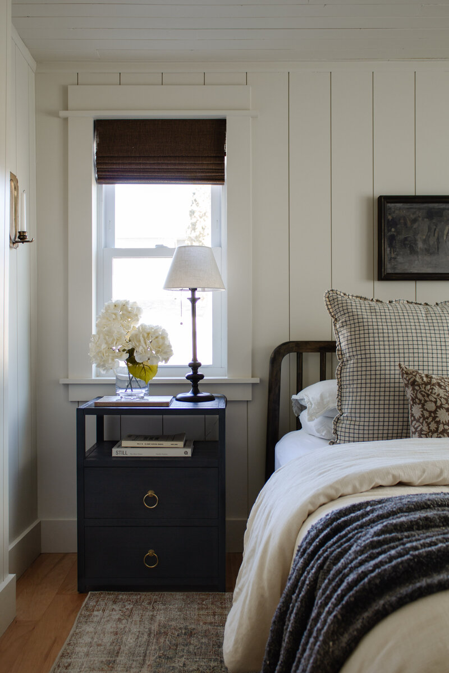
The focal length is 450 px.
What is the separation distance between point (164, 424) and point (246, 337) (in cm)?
62

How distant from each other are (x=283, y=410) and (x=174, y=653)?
1.16 meters

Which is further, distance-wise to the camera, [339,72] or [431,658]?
[339,72]

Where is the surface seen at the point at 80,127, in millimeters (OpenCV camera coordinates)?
(-734, -1067, 2275)

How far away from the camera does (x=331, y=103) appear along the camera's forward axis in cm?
228

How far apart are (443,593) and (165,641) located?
120cm

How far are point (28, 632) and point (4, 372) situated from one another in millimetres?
933

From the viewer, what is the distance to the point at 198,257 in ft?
6.66

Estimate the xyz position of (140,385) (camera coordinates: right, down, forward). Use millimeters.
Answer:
(-372, 218, 1979)

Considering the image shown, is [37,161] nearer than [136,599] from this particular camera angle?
No

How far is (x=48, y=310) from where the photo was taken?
2.30 metres

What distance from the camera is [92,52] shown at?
2.18 meters

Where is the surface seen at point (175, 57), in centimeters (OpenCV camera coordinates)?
(-24, -139, 221)

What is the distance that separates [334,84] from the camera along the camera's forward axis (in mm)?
2273

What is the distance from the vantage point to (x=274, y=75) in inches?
89.7

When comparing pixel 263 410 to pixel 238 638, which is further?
pixel 263 410

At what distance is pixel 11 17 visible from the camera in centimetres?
184

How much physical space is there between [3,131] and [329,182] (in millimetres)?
1502

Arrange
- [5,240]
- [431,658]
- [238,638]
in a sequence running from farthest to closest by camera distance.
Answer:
[5,240] → [238,638] → [431,658]

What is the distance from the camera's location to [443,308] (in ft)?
5.95

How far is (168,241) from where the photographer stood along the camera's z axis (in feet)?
7.93

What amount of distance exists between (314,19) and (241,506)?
2.30 metres

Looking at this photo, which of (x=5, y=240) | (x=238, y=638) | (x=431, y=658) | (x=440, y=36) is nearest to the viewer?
(x=431, y=658)
